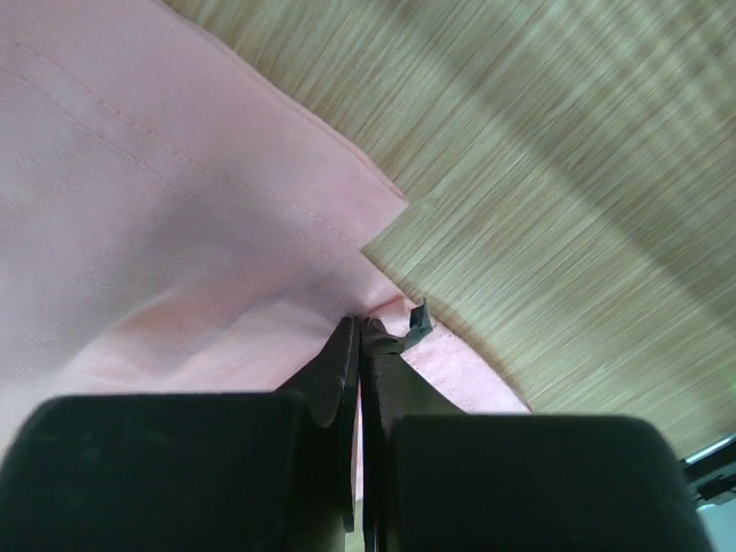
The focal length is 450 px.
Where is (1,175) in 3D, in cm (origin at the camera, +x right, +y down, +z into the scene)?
(-8.2, -2.2, 9.9)

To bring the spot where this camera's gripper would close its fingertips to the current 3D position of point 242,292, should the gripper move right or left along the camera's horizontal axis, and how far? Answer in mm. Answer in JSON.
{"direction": "left", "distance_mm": 35}

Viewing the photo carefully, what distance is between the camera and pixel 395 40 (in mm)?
97

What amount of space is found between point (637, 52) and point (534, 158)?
1.32 inches

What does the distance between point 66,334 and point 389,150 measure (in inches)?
4.18

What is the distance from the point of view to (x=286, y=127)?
105mm

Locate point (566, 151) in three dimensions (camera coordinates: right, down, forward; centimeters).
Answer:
(5.5, -3.5, 12.4)

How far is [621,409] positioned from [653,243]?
0.411 ft

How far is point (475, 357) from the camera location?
0.18 metres

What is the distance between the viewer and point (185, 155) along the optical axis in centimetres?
10.4

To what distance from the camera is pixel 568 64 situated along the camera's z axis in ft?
0.35

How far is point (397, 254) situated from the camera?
13.8 centimetres

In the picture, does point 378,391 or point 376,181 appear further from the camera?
point 376,181

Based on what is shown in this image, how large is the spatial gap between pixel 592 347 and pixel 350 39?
16.4 centimetres

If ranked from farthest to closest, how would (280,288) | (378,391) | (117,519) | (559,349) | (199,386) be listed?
(559,349) → (199,386) → (280,288) → (378,391) → (117,519)

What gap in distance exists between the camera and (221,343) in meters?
0.14

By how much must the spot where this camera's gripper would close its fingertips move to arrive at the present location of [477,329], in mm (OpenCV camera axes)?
(44, 2, 21)

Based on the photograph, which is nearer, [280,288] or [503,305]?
[280,288]

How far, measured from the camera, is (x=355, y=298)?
5.66 inches

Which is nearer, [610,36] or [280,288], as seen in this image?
[610,36]

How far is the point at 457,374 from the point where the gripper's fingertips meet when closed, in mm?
54

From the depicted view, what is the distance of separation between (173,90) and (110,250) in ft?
0.15

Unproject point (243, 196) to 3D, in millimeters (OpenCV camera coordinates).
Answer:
(-32, -20, 114)

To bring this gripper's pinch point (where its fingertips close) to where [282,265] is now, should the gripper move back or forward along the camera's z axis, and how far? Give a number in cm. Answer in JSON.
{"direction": "back", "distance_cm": 2.1}

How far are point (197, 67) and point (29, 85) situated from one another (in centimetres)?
3.3

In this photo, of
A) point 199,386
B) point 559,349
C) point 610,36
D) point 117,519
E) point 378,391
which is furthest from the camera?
point 559,349

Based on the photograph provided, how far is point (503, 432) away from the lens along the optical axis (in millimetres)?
33
